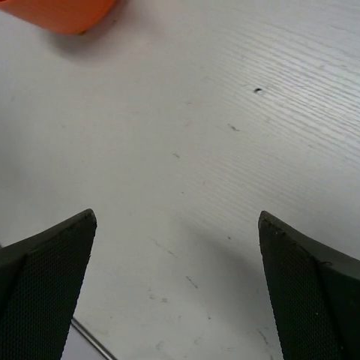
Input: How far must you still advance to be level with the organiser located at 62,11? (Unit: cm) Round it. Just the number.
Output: 21
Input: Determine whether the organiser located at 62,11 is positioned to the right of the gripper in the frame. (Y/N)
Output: N.
